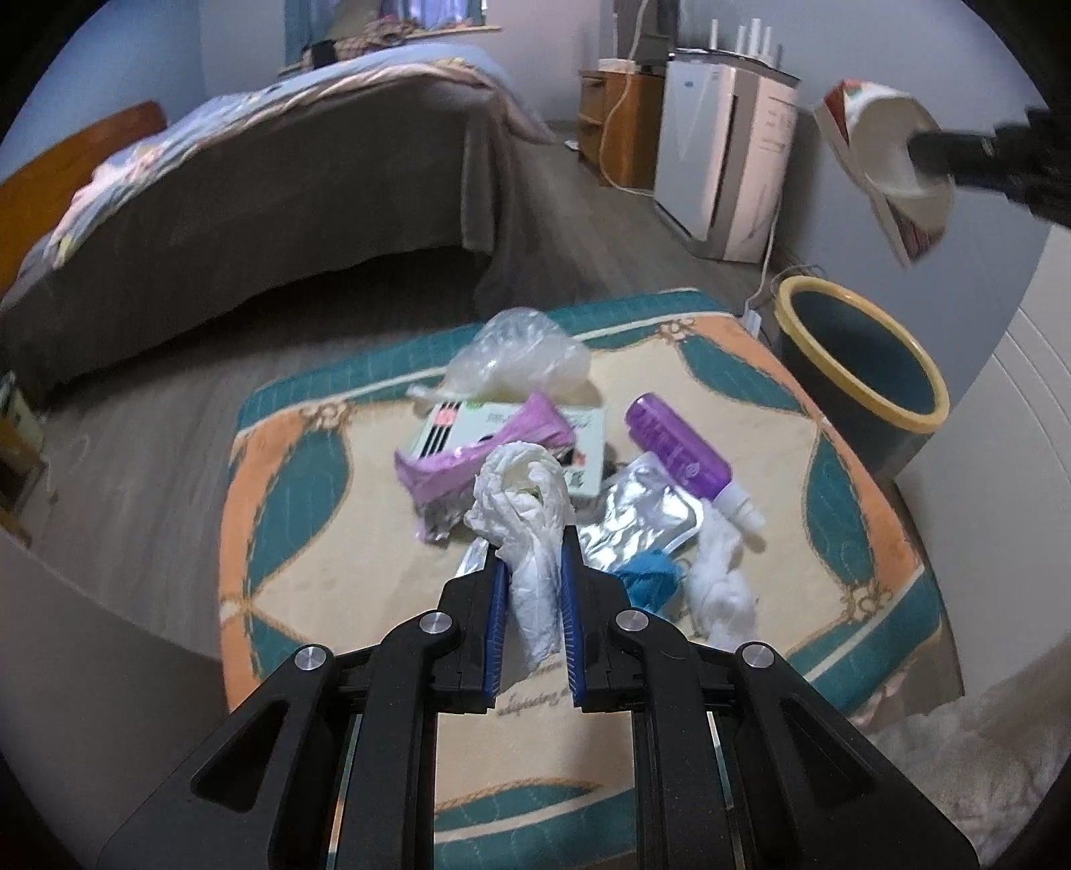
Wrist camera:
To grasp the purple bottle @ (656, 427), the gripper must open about 1.3 inches.
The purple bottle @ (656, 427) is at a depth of 10.9 inches.
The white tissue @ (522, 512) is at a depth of 4.1 inches.
